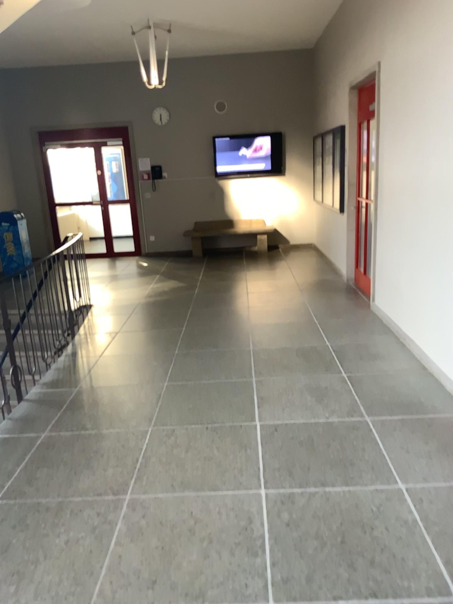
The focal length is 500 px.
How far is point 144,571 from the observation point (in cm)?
207

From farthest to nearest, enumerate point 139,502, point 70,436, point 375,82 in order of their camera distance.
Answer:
point 375,82 → point 70,436 → point 139,502

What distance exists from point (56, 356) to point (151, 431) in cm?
163

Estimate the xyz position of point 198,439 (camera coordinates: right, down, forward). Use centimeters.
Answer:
(-18, 84, 304)

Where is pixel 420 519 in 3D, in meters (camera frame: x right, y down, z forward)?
(0.87, 0.99, 2.26)

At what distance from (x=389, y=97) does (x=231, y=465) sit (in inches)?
138

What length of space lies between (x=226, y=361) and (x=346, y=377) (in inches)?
40.2

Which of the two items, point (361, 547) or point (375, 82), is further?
point (375, 82)

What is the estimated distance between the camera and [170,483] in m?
2.63

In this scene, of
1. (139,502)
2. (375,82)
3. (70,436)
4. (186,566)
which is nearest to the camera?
(186,566)

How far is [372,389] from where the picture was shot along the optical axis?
11.6 ft

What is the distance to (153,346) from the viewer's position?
4.63 m

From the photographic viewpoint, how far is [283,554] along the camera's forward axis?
212 cm

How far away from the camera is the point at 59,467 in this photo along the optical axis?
2.84 m

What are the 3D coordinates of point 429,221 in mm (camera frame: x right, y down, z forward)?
(1505, -584, 3717)

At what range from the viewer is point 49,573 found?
2086mm

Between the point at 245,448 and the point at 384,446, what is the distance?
80 cm

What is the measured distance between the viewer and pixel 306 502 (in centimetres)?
242

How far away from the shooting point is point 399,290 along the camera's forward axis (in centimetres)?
445

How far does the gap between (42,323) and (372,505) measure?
11.7ft

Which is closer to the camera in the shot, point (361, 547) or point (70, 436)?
point (361, 547)

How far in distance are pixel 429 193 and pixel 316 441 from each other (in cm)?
203
